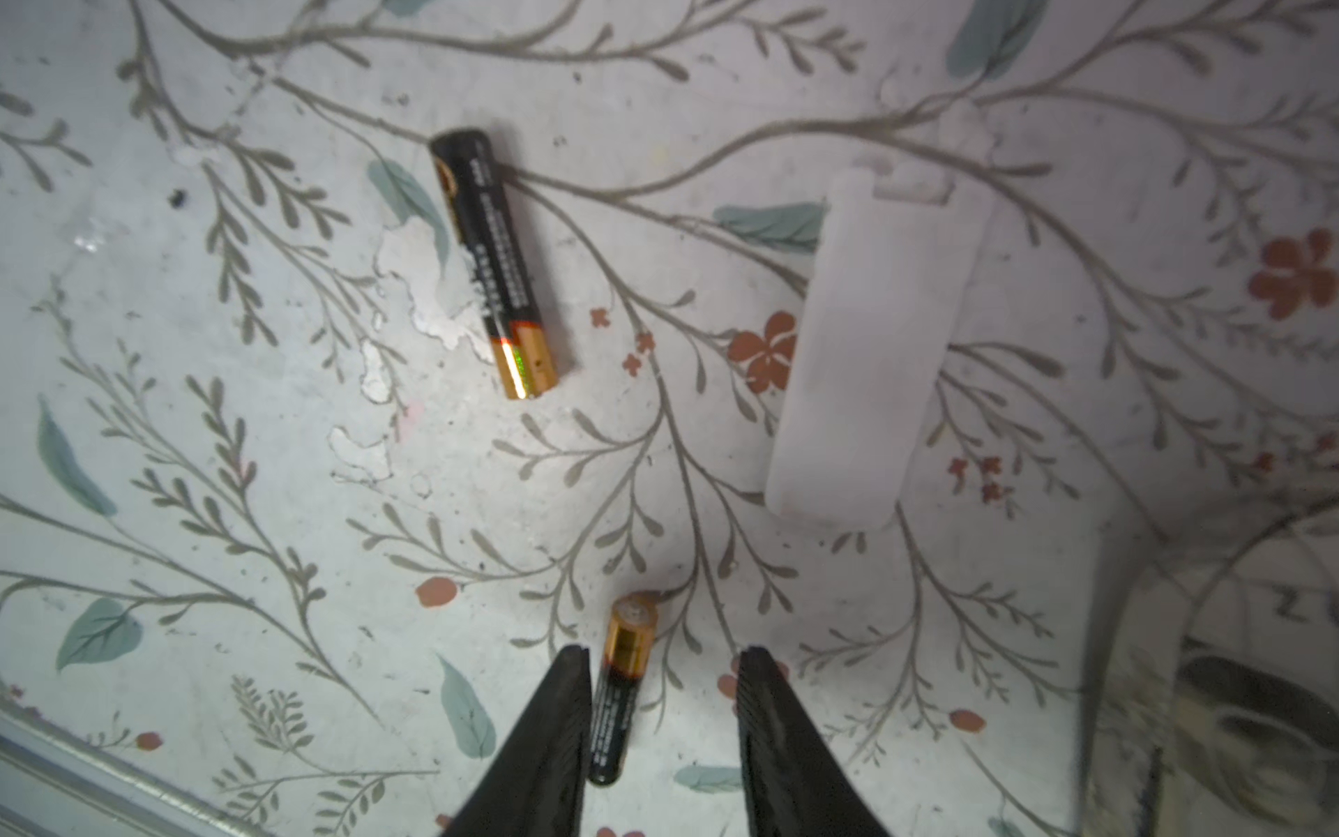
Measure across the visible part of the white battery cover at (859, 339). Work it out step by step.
Real size ~ 2.9 cm
Edge pixels: (799, 324), (943, 362)
Apparent size = sqrt((943 - 799)**2 + (362 - 324)**2) = 149 px
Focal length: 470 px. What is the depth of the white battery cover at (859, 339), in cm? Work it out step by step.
Depth = focal length * real size / apparent size = 470 * 2.9 / 149 = 9.1 cm
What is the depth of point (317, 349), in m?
0.097
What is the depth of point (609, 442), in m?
0.097
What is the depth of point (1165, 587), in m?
0.080
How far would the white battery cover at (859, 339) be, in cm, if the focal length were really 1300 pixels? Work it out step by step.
Depth = focal length * real size / apparent size = 1300 * 2.9 / 149 = 25.3 cm
